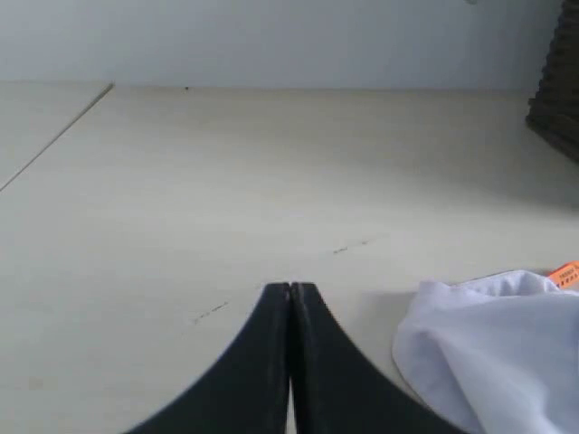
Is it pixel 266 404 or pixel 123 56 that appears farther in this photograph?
pixel 123 56

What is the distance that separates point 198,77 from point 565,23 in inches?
18.02

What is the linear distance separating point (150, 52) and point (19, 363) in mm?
463

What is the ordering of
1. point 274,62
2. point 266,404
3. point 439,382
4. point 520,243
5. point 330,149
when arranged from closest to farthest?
point 266,404 < point 439,382 < point 520,243 < point 330,149 < point 274,62

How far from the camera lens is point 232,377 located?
0.074 metres

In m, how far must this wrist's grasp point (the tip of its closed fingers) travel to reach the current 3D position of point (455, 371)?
0.208

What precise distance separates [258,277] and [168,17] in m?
0.418

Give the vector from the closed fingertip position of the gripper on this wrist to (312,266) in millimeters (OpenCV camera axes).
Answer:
(18, 25, 242)

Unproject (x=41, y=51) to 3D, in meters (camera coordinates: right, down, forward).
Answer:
(-0.355, -0.209, 0.649)

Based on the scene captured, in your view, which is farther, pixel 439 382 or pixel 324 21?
pixel 324 21

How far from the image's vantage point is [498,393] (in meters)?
0.271

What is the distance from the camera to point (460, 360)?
0.950 ft

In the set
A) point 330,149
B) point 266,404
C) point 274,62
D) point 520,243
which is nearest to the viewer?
point 266,404

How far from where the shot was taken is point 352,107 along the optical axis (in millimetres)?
601

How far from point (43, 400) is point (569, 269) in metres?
0.372

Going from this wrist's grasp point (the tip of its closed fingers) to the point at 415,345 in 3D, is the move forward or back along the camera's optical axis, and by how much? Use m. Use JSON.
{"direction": "forward", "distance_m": 0.179}

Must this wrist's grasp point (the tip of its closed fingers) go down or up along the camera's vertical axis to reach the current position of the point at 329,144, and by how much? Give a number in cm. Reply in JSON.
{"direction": "up", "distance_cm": 9.4}

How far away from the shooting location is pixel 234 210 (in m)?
0.425

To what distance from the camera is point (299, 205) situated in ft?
1.403

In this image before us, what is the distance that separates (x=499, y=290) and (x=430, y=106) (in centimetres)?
32.8

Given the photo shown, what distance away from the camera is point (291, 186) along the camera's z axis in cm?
45.3

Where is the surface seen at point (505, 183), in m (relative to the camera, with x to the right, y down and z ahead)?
(0.217, -0.014, 0.449)

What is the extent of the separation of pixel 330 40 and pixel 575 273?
1.350 ft

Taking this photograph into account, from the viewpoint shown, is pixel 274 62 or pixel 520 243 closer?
pixel 520 243

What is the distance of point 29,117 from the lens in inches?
23.49

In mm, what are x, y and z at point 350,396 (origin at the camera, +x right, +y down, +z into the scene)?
(9, 30, 68)

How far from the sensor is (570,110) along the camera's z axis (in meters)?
0.471
